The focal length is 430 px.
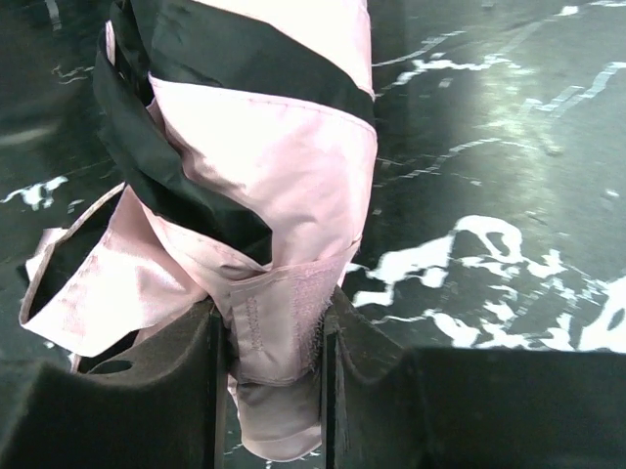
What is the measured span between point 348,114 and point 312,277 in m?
0.040

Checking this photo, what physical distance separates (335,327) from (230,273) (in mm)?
29

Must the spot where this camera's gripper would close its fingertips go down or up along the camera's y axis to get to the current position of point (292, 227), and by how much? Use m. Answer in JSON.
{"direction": "up", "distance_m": 0.021}

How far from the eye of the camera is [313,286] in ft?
0.355

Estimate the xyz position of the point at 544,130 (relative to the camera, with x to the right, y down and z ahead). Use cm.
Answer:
(7.0, -3.2, 13.0)

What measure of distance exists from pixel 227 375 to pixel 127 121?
2.99 inches

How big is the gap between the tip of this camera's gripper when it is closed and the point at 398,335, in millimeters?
51

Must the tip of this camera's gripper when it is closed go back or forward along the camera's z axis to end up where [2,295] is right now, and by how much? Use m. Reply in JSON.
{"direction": "forward", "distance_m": 0.068}

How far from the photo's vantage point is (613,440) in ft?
0.099

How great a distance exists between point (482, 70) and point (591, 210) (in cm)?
5.5

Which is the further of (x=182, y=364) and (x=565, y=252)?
(x=565, y=252)

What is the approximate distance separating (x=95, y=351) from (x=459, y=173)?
122 millimetres

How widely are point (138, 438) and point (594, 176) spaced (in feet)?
0.457

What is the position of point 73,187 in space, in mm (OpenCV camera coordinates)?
(-104, -21, 181)

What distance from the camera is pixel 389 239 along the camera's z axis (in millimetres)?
152

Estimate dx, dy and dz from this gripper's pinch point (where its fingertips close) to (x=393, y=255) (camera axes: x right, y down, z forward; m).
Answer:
(0.041, -0.012, 0.005)

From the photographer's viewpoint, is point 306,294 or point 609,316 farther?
point 609,316

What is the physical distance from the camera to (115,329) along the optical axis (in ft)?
0.361

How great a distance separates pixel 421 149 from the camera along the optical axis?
0.461 feet

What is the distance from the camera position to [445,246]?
148 mm

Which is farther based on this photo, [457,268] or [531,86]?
[457,268]

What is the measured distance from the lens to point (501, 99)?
0.427 feet

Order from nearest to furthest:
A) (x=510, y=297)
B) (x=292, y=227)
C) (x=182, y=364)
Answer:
(x=182, y=364) < (x=292, y=227) < (x=510, y=297)

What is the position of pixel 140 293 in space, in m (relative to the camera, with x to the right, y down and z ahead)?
(-0.044, 0.015, 0.108)

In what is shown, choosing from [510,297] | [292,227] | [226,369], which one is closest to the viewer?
[292,227]

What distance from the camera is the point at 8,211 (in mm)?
195

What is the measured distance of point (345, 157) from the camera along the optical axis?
0.102 meters
